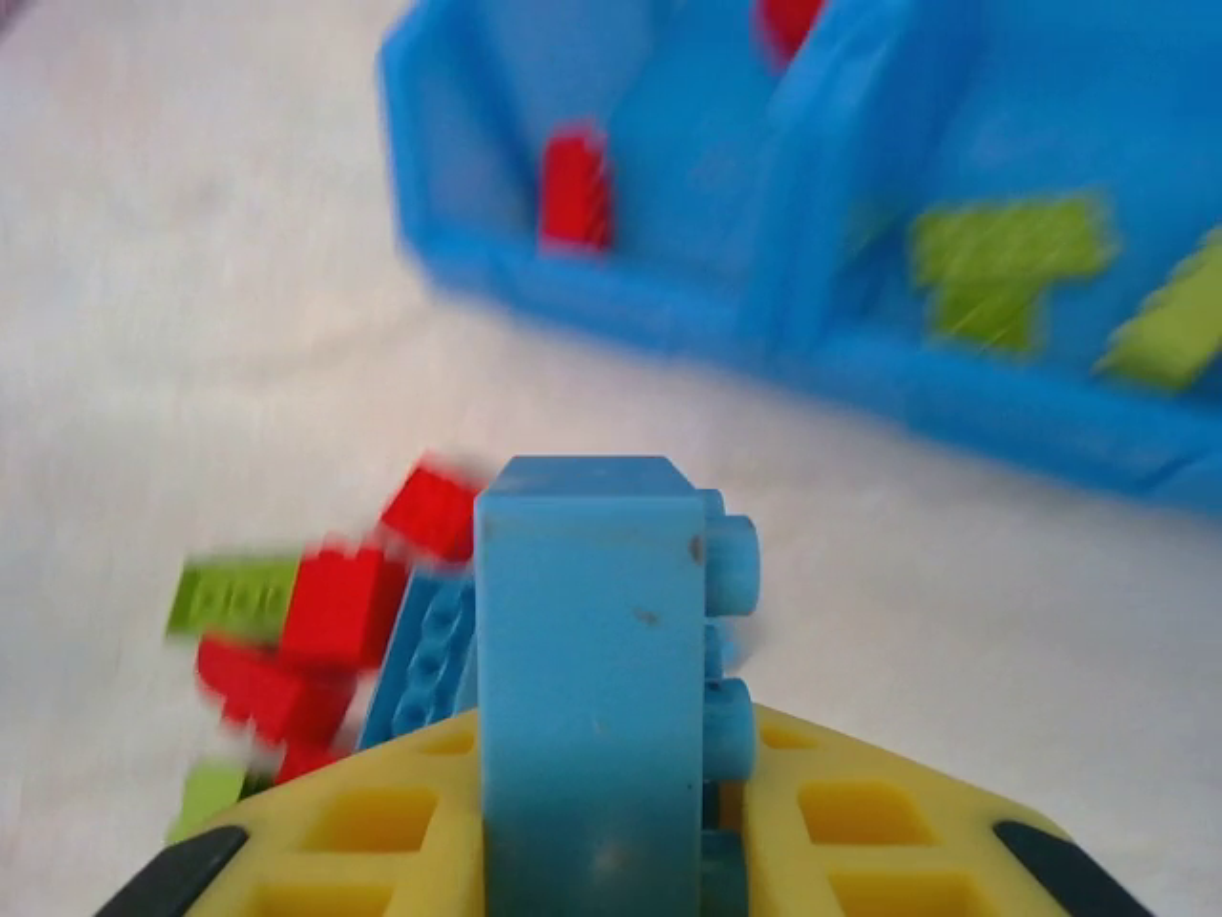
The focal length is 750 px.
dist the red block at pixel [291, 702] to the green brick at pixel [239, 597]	0.067 meters.
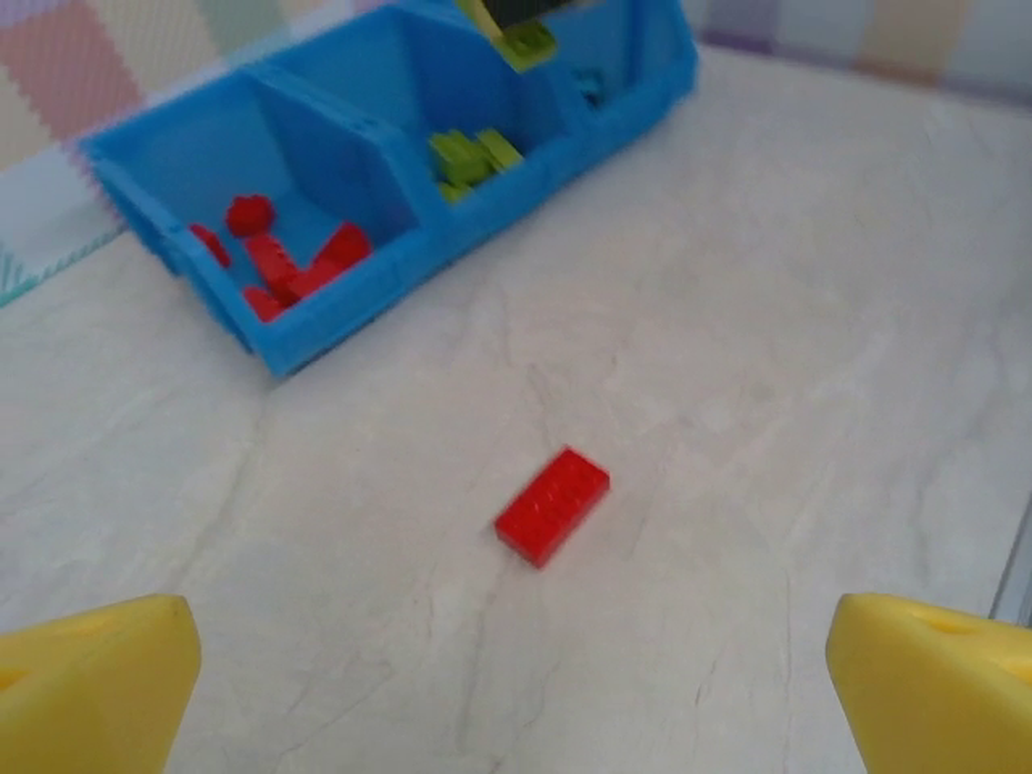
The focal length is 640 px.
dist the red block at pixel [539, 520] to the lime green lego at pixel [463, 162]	0.335 meters.
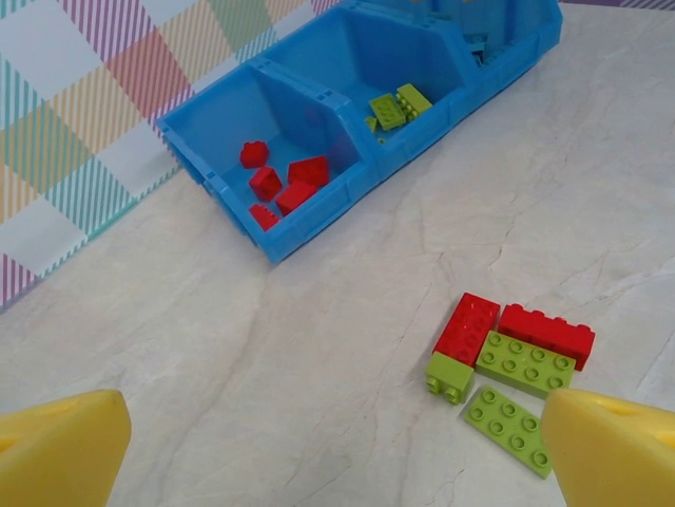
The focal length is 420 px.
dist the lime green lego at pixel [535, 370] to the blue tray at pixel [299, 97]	0.361 meters.
